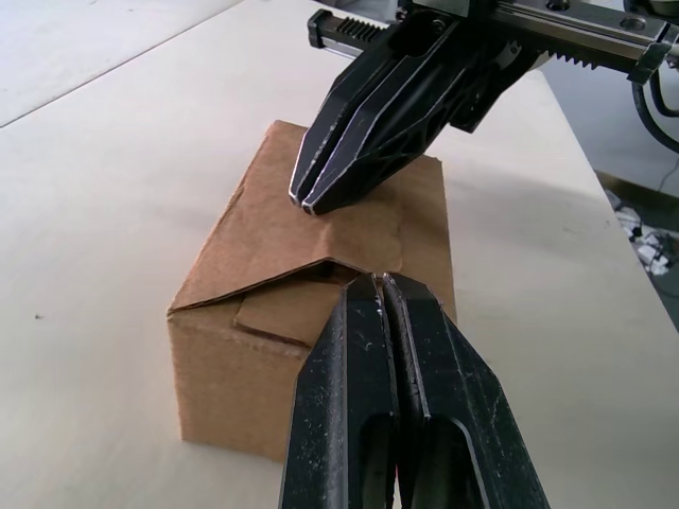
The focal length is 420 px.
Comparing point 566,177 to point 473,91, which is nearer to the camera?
point 473,91

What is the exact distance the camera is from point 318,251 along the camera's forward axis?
10.4 cm

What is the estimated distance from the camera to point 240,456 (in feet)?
0.410

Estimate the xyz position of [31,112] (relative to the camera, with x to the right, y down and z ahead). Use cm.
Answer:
(-17.8, -8.1, 23.7)

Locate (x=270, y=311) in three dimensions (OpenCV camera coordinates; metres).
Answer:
(-0.016, 0.013, 0.097)

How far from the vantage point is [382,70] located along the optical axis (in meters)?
0.124

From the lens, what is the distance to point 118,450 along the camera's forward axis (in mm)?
121

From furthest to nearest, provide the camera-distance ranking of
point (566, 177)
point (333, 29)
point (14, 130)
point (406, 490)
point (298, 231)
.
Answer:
point (566, 177), point (14, 130), point (333, 29), point (298, 231), point (406, 490)

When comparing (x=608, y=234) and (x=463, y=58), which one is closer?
(x=463, y=58)

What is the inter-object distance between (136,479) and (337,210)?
0.095 meters

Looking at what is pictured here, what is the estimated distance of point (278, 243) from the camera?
107 millimetres

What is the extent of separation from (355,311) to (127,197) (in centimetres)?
16.9

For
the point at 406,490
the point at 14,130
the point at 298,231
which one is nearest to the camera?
the point at 406,490

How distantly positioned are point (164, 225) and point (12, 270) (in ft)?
0.199

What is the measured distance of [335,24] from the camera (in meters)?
0.153

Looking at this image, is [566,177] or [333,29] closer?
[333,29]

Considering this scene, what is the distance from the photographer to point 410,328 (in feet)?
0.228

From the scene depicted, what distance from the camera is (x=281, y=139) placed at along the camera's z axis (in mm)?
140

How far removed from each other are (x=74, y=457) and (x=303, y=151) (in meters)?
0.109

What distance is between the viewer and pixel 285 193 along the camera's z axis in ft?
0.399

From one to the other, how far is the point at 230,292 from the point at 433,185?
0.083 meters

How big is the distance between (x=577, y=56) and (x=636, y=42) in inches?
0.54

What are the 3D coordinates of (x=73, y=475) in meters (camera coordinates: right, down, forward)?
(-0.074, 0.061, 0.114)
